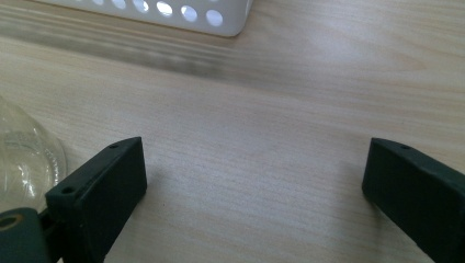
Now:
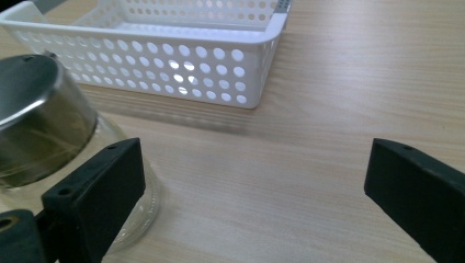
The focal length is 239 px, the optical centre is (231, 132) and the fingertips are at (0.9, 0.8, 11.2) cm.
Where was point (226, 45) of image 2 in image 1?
out of view
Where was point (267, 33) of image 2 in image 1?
out of view
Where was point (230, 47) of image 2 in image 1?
out of view
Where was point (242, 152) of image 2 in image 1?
[213, 107]
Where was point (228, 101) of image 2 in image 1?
[194, 23]
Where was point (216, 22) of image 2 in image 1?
out of view
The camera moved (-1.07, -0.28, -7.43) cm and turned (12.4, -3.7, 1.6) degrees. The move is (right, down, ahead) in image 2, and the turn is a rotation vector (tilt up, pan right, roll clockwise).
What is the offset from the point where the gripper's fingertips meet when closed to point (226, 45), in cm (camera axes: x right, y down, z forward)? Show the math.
In image 1: out of view, so can't triangulate
Depth ≈ 16.6 cm
Right of the camera = (x - centre x) · depth / focal length = (226 - 231) · 16.6 / 239 = -0.3 cm
Down from the camera = (y - centre y) · depth / focal length = (45 - 132) · 16.6 / 239 = -6.0 cm
From the fingertips = (right, down, depth) - fingertips = (-0.3, -6.0, 16.6) - (0.9, 0.8, 11.2) = (-1.2, -6.8, 5.4) cm
Is that point where the fingertips would close? no
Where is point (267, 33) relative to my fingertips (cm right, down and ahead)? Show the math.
In image 1: out of view, so can't triangulate
Depth ≈ 16.2 cm
Right of the camera = (x - centre x) · depth / focal length = (267 - 231) · 16.2 / 239 = 2.4 cm
Down from the camera = (y - centre y) · depth / focal length = (33 - 132) · 16.2 / 239 = -6.7 cm
From the fingertips = (right, down, depth) - fingertips = (2.4, -6.7, 16.2) - (0.9, 0.8, 11.2) = (1.5, -7.5, 5.0) cm
Is that point where the fingertips would close? no
